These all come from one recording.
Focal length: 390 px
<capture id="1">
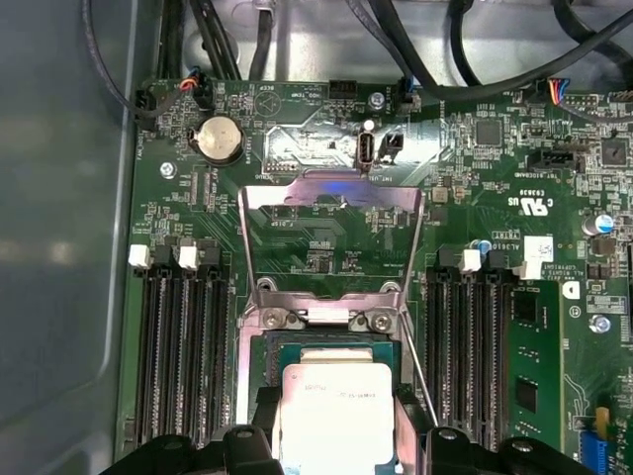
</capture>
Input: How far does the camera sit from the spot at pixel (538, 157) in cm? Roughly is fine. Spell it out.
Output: Seventeen centimetres
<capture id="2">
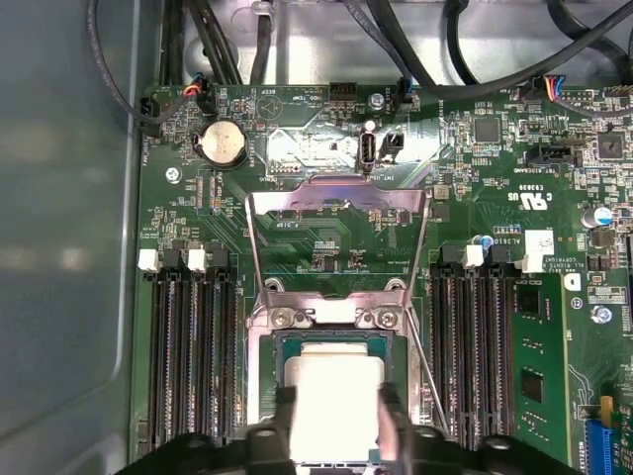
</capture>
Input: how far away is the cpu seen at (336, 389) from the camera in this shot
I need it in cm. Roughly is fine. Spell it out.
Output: Sixteen centimetres
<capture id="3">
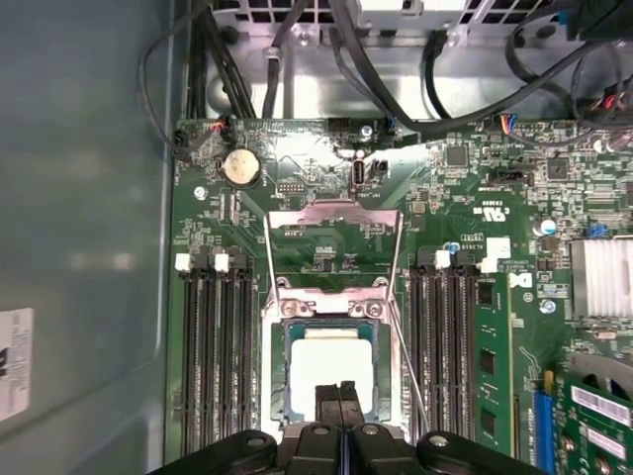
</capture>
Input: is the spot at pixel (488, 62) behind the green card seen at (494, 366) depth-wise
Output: Yes
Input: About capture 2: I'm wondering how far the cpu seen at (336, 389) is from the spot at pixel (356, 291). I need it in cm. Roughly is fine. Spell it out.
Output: Four centimetres
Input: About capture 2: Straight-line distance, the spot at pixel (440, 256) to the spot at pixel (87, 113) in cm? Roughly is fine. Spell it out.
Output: Fifteen centimetres
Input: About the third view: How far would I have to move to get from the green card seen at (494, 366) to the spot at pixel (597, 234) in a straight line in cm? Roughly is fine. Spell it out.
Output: Ten centimetres
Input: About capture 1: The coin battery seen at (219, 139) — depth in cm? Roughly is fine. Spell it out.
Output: Seventeen centimetres
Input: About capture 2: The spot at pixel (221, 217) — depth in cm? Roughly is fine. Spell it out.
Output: Eighteen centimetres
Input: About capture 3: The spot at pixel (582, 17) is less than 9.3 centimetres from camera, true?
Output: No
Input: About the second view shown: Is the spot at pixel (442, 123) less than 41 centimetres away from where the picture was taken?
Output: Yes
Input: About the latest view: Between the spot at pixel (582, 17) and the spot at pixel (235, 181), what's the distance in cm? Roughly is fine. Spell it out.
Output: Eighteen centimetres
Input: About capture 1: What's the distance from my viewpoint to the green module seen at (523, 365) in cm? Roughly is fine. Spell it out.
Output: Sixteen centimetres
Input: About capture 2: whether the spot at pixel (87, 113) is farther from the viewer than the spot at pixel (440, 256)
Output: No
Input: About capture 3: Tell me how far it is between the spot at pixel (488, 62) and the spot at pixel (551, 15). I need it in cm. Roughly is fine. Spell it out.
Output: Four centimetres
